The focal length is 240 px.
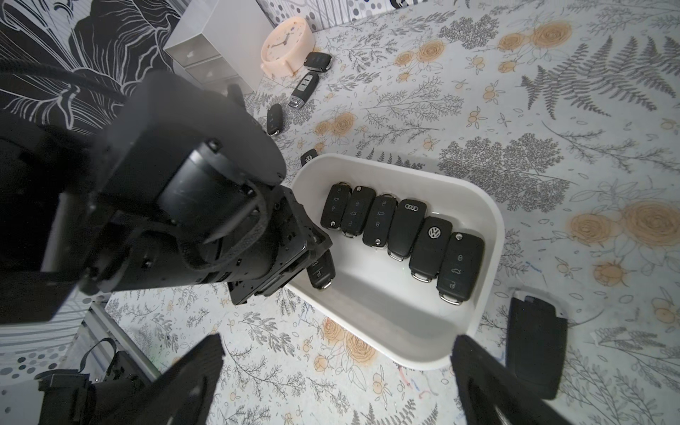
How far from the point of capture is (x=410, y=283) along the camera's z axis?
0.276 m

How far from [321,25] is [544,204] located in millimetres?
577

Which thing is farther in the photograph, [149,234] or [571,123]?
[571,123]

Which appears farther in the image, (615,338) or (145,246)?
(615,338)

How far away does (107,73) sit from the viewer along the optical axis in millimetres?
545

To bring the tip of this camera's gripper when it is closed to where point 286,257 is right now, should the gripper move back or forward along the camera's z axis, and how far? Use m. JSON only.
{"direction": "forward", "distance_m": 0.110}

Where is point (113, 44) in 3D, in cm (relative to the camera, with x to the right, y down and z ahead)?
(-51.2, -36.2, 54.6)

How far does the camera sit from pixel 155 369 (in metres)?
0.417

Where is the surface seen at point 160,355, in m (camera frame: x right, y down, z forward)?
(-0.311, 0.236, 0.422)

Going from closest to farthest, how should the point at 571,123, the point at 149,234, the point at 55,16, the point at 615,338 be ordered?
the point at 149,234 → the point at 615,338 → the point at 571,123 → the point at 55,16

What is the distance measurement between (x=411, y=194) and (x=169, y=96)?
25.0cm

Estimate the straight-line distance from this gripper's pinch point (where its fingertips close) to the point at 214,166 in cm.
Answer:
8.8

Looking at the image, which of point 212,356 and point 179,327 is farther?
point 179,327

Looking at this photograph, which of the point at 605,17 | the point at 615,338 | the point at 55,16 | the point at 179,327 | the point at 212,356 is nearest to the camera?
the point at 212,356

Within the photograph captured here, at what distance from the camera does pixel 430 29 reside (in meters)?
0.395

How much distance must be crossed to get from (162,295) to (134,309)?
89mm

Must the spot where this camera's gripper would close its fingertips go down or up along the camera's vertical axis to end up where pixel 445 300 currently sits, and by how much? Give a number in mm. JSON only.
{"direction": "down", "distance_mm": 37}

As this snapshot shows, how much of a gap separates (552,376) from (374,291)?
0.165 meters

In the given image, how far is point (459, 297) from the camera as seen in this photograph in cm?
23.5

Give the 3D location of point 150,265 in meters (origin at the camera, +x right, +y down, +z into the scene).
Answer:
(-0.104, 0.028, 0.134)

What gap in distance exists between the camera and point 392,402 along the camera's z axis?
0.246 metres

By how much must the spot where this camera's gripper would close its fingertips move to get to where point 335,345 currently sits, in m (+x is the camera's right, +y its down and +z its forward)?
(-0.001, 0.101, 0.196)

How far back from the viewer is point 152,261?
13.4 centimetres

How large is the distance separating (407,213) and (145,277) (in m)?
0.246

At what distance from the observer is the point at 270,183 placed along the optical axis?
0.123 meters

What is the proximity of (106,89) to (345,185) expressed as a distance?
0.614 meters

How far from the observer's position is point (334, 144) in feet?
1.332
